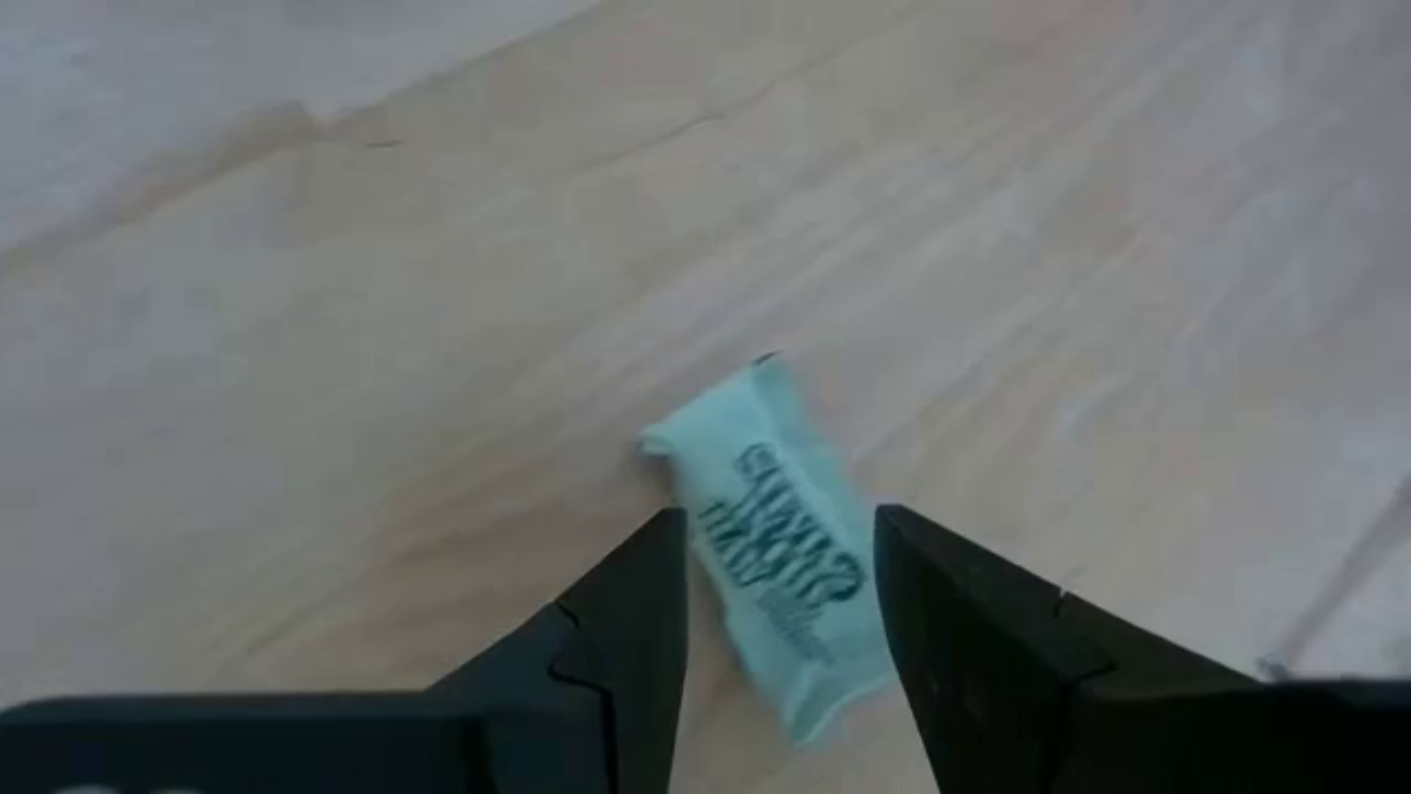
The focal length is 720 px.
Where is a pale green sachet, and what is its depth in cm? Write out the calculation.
Position in the image: (770, 550)
Opposite edges: (710, 389), (862, 693)
Size in pixels = √((862 − 710)² + (693 − 389)²) = 340 px
Actual size ≈ 5.8 cm
Depth = focal length × actual size ÷ size in pixels = 720 × 5.8 ÷ 340 = 12.3 cm
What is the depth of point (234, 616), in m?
0.100
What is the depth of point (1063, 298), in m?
0.158
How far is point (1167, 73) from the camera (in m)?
0.177
